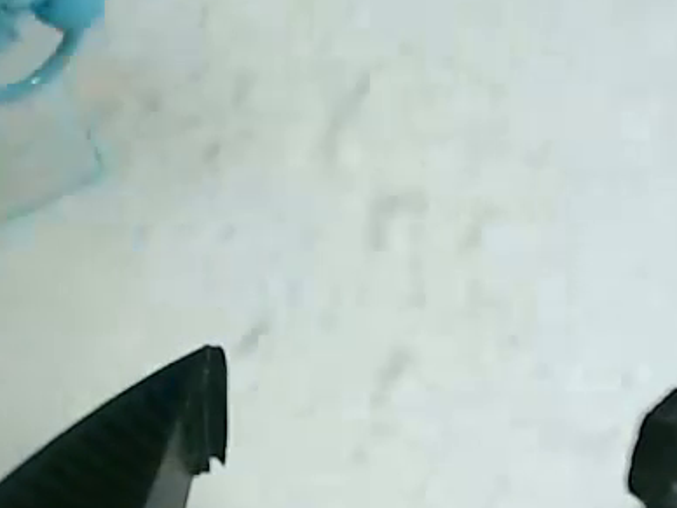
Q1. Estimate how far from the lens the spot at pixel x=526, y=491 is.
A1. around 0.311 m

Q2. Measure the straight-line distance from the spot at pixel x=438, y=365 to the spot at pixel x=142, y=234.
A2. around 0.131 m

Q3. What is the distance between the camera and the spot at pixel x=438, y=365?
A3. around 0.319 m

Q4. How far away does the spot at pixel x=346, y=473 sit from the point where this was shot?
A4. around 0.304 m

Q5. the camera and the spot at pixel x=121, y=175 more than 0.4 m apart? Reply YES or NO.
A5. NO

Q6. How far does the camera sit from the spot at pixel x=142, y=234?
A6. around 0.316 m

